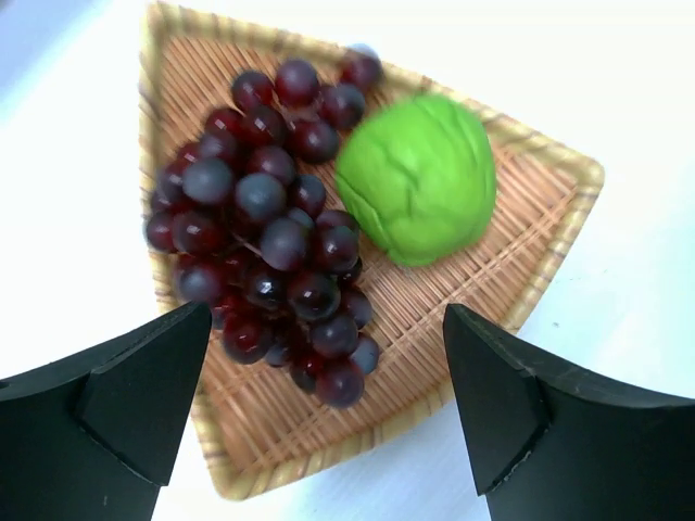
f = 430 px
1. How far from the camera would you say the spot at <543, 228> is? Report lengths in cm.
~20.8 cm.
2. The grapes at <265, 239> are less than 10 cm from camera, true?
No.
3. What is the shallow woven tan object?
A wicker basket
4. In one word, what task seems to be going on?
Grasping
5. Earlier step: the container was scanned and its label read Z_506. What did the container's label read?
Z_506
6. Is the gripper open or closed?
It is open
